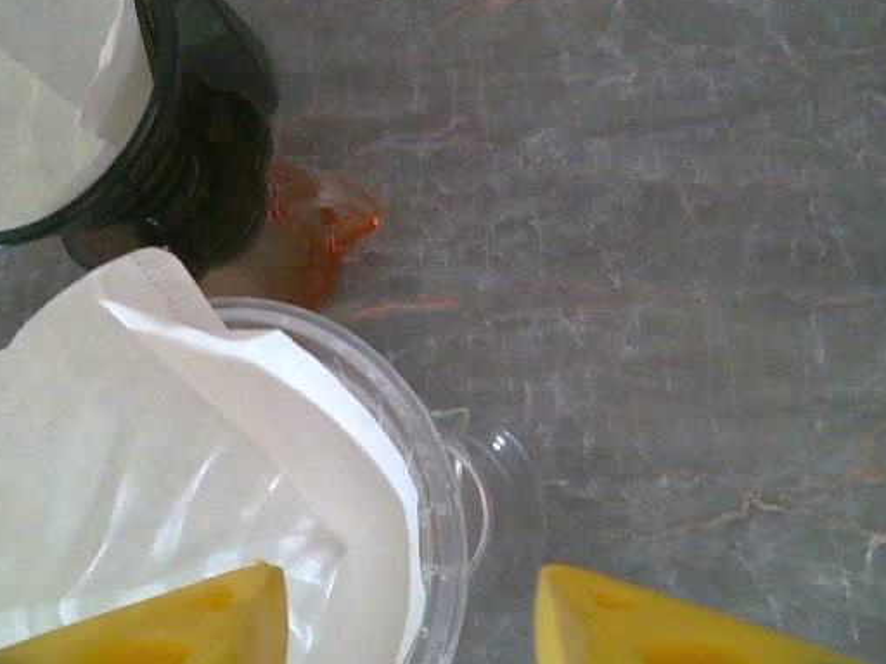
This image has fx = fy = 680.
1. Where does the white paper coffee filter at (0, 64) sit, left or right, with respect to the gripper?
It's left for the white paper coffee filter at (0, 64).
2. Tell me the distance from the viewpoint to the white paper coffee filter at (0, 64). Report lengths in centimetres.
Its depth is about 20.2 centimetres.
